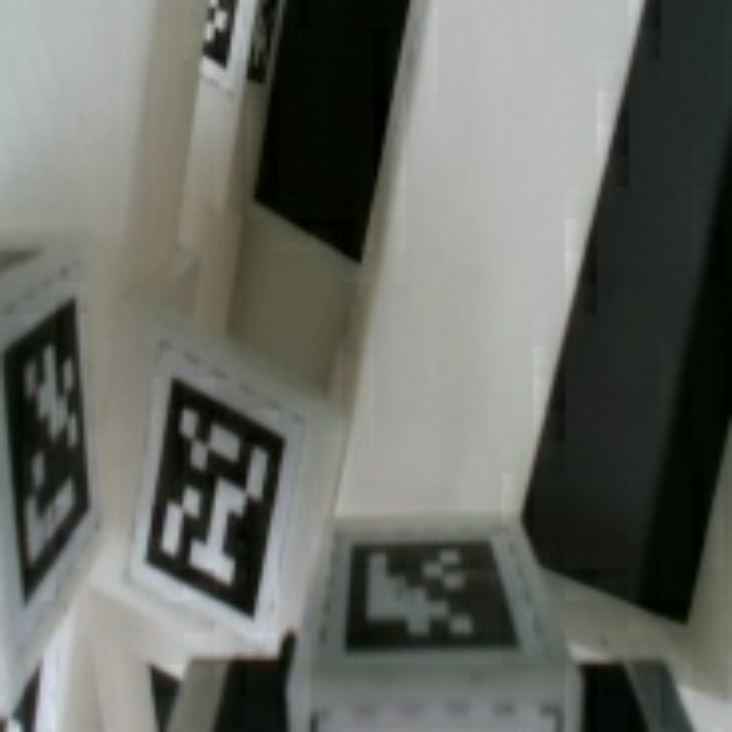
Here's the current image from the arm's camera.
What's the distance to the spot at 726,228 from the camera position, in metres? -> That's 0.197 m.
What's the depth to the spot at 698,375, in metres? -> 0.203 m, roughly.
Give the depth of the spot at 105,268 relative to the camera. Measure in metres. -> That's 0.102 m.
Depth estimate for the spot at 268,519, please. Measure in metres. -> Estimated at 0.109 m.
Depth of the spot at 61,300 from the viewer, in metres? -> Depth: 0.093 m.
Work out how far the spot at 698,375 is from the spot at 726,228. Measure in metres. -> Best guess: 0.027 m.
